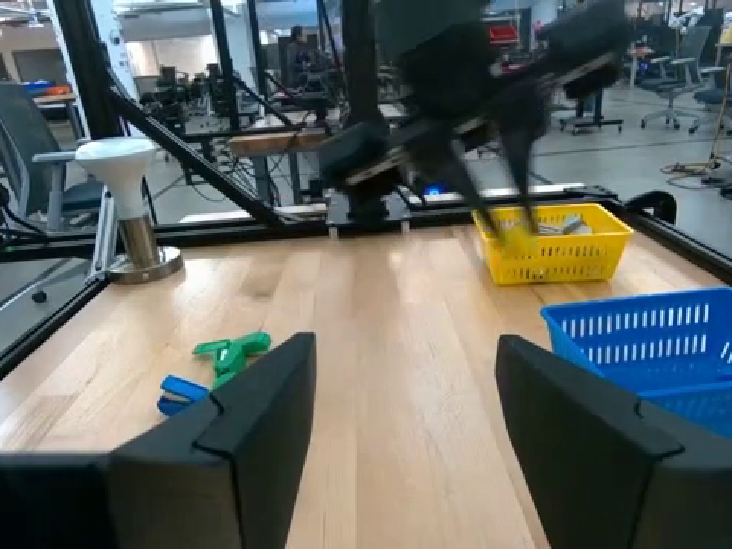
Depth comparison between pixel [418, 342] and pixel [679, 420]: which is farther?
Pixel [418, 342].
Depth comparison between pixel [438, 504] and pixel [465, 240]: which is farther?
Pixel [465, 240].
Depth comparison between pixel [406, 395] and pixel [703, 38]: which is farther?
Pixel [703, 38].
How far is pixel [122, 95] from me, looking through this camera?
0.669 metres.
